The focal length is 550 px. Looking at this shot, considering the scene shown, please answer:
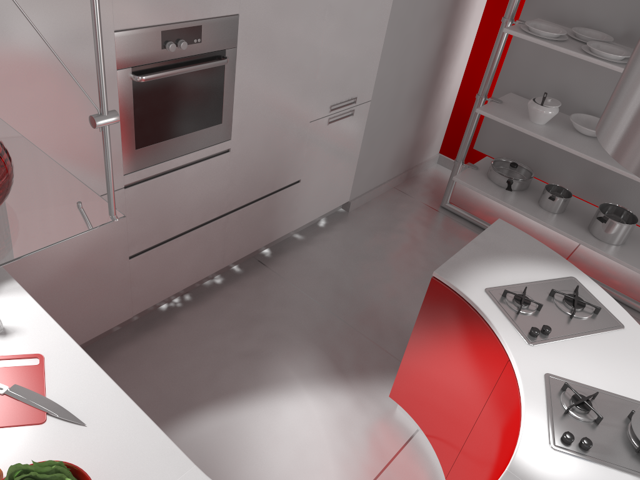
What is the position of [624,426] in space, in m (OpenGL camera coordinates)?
(0.93, -0.57, -1.70)

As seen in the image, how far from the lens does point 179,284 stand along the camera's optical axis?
2.96m

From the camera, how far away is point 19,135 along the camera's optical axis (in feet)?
3.58

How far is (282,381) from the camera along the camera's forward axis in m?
2.74

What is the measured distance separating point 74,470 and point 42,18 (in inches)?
53.8

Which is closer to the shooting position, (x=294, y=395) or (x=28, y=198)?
(x=28, y=198)

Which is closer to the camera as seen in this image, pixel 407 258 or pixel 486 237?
pixel 486 237

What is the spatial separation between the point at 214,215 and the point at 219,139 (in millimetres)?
440

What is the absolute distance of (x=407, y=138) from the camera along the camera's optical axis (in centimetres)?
424

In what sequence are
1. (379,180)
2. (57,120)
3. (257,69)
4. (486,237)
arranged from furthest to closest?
(379,180) > (257,69) > (486,237) > (57,120)

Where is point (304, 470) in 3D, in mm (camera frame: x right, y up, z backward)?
(-66, -989, -2380)

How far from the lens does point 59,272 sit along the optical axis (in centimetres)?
231

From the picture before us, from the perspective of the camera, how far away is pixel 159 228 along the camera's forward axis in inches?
104

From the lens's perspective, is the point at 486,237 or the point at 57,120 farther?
the point at 486,237

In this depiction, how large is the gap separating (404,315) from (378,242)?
0.70 meters

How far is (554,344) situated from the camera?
196 cm

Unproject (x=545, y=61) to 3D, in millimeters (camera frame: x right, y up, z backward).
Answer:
(1522, 1202, -3733)

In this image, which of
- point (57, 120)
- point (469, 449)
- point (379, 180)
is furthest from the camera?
point (379, 180)

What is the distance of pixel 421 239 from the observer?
3.92 meters

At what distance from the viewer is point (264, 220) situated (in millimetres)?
3290

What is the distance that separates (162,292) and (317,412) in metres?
1.01

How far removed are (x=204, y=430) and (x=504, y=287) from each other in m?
1.43

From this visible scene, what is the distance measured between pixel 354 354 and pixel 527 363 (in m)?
1.22
